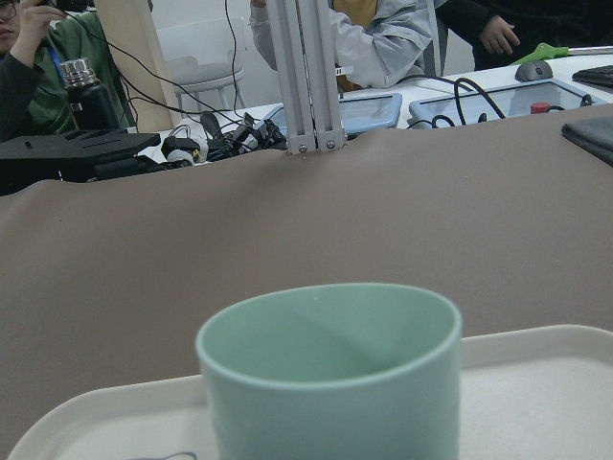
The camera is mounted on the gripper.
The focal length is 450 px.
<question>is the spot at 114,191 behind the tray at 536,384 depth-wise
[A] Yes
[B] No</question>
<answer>[A]</answer>
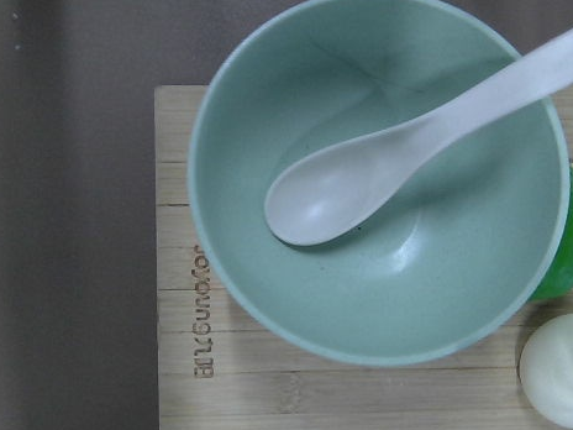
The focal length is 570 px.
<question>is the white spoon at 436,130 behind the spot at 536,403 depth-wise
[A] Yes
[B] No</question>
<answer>[B]</answer>
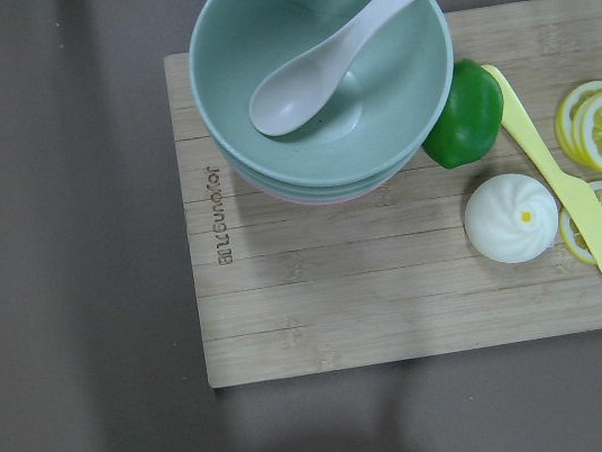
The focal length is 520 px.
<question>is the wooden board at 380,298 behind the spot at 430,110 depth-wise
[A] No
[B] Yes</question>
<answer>[B]</answer>
